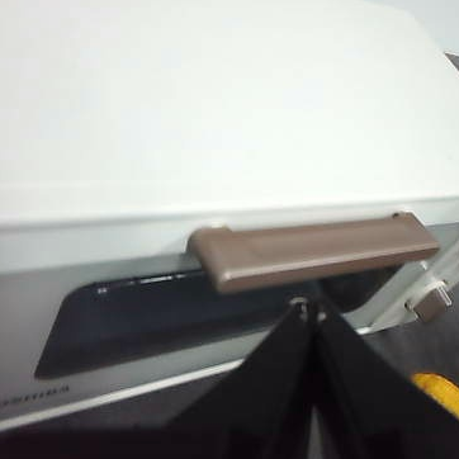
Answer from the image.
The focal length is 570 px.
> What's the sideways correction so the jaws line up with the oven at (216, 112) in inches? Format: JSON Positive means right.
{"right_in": -1.8}
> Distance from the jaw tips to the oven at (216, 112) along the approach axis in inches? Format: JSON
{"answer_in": 6.5}
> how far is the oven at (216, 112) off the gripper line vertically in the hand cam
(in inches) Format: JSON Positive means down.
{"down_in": -0.6}
